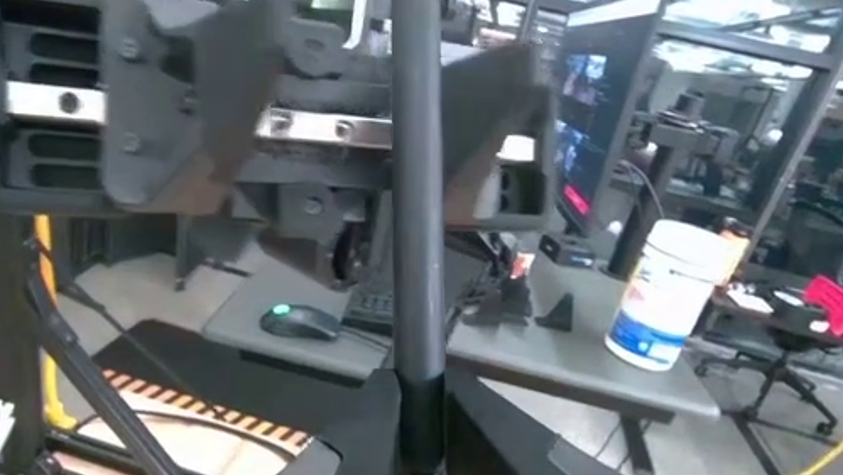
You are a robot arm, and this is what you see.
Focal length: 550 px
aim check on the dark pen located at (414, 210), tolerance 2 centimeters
no
